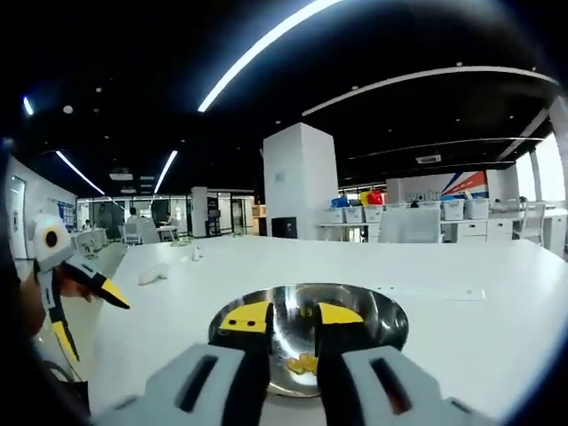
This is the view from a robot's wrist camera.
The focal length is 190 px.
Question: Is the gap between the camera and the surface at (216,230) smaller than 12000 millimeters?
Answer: yes

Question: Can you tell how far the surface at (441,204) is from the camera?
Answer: Close to 1618 millimeters.

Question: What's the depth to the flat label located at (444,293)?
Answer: About 284 millimeters.

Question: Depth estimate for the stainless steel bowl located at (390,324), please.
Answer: 140 millimeters from the camera.

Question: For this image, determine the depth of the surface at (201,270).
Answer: Approximately 646 millimeters.

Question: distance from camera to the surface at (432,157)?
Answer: It's roughly 4663 millimeters from the lens.

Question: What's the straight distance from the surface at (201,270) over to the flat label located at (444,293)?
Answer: roughly 780 millimeters

